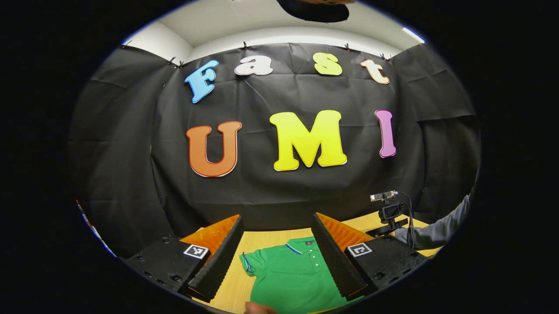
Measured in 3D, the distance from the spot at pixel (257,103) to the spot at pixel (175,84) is 0.624 meters.
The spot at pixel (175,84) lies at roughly 0.589 meters from the camera.
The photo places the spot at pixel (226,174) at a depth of 0.610 meters.
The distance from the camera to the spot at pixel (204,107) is 0.637 meters.
